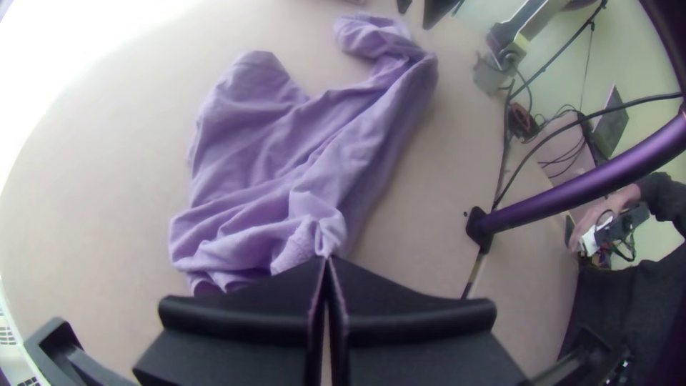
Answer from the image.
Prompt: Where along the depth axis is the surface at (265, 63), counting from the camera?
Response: about 28.0 centimeters

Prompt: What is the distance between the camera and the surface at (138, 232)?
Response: about 20.9 centimeters

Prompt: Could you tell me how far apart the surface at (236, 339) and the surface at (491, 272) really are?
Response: about 35.3 centimeters

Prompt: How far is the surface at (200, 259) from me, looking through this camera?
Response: about 20.1 centimeters

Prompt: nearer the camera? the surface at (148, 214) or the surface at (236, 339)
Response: the surface at (236, 339)

